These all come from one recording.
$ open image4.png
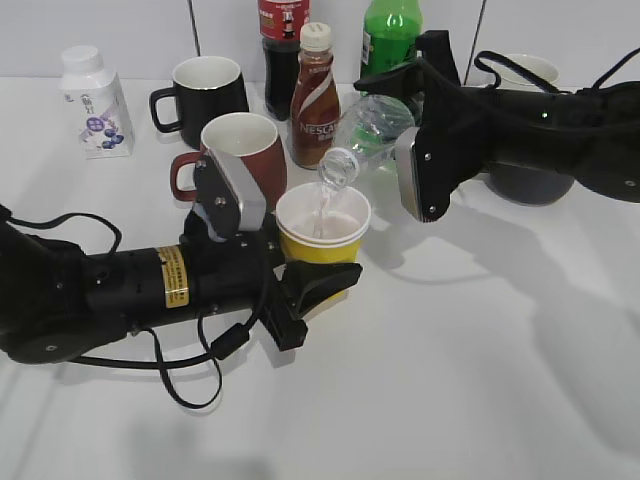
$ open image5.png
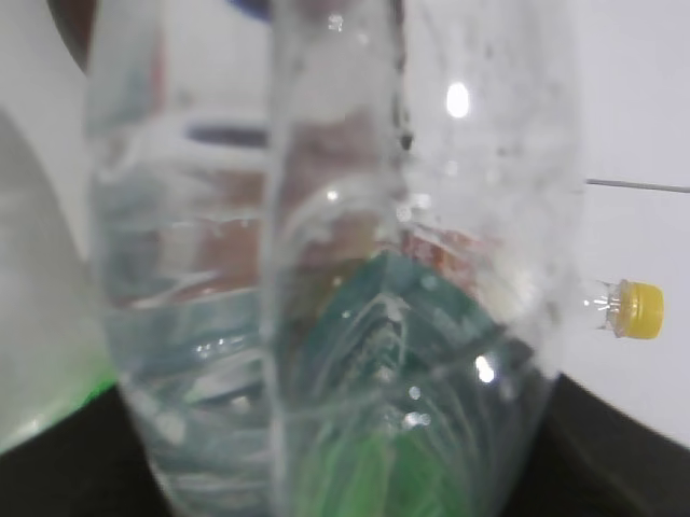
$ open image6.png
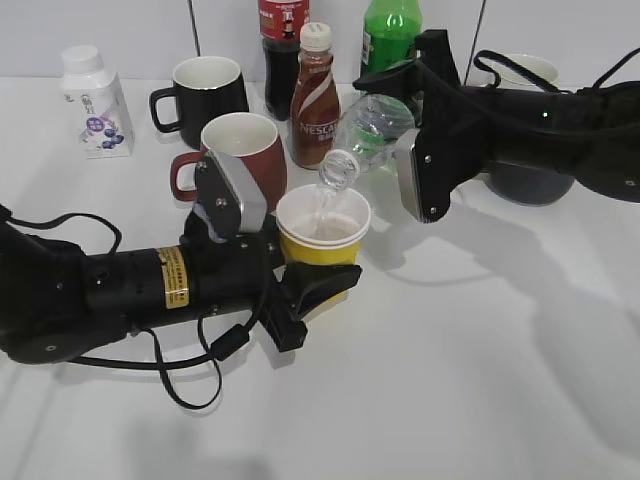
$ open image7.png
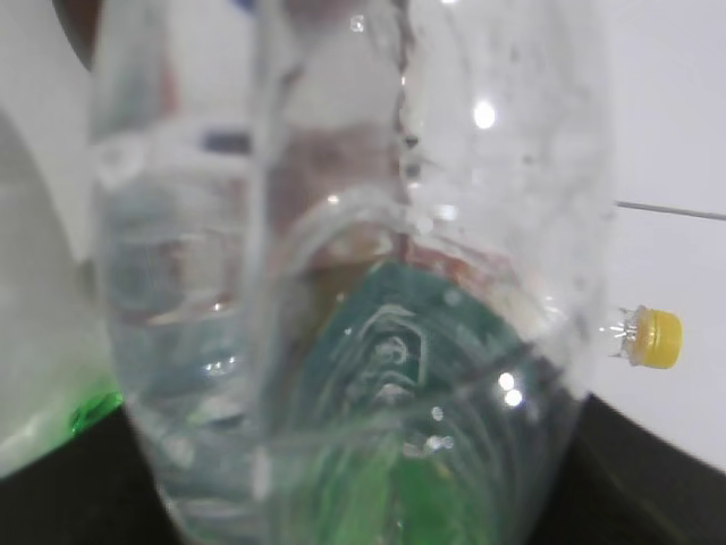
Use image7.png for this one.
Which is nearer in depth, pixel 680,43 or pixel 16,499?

pixel 16,499

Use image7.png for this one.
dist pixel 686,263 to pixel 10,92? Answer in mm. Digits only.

361

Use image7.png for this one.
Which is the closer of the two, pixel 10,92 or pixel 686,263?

pixel 10,92

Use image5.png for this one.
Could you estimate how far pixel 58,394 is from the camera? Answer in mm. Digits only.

175

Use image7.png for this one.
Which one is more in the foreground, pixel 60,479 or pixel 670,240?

pixel 60,479

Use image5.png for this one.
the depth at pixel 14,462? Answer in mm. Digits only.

65

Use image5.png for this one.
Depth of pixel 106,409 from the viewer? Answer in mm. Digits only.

79

